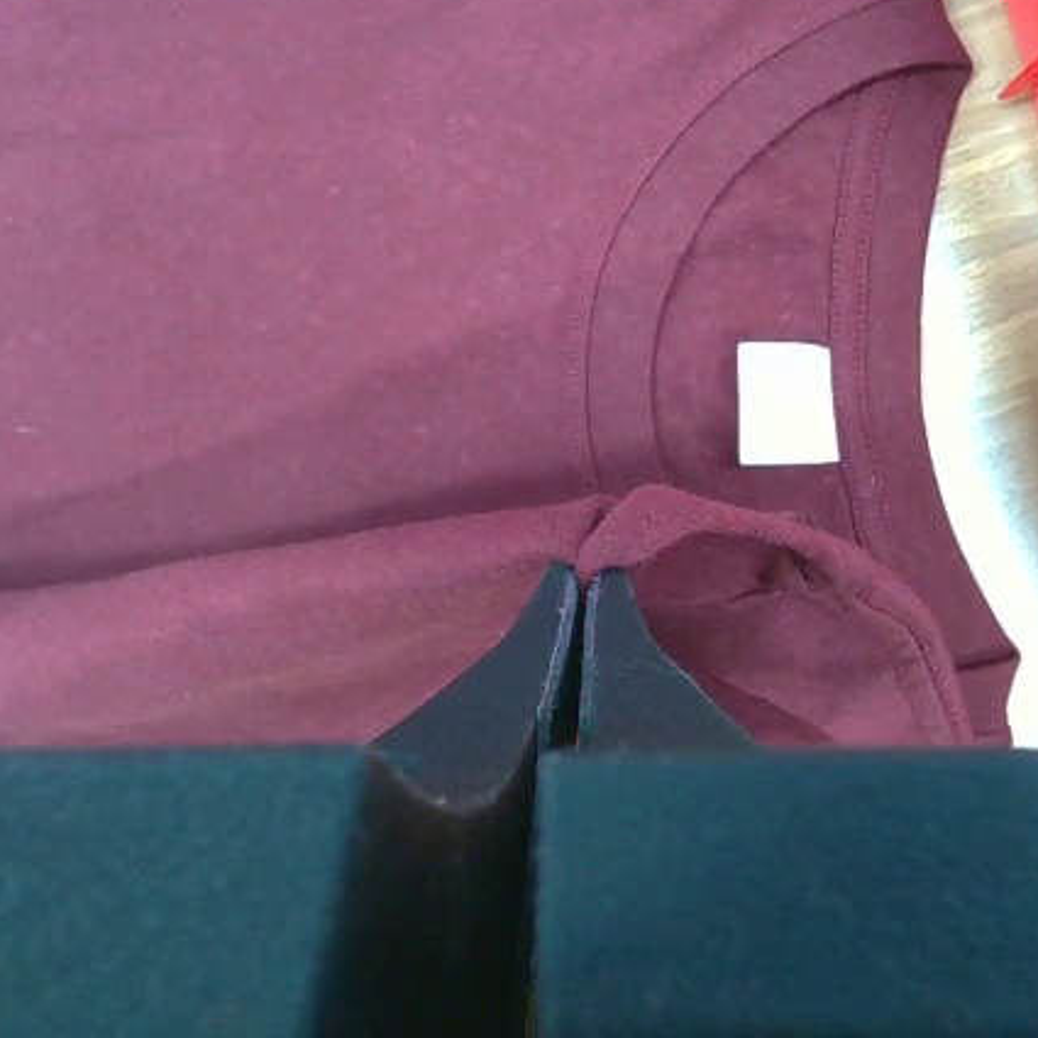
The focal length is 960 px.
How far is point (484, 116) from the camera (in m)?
0.260
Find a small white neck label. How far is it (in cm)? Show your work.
Location: (785, 404)
Endpoints: (787, 343), (787, 465)
Size in the image = 465 - 343 = 122 px
Actual size: about 3.3 cm
Distance from the camera = focal length * actual size / size in the image = 960 * 3.3 / 122 = 26.0 cm
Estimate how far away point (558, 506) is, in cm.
24.1
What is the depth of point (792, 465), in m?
0.261
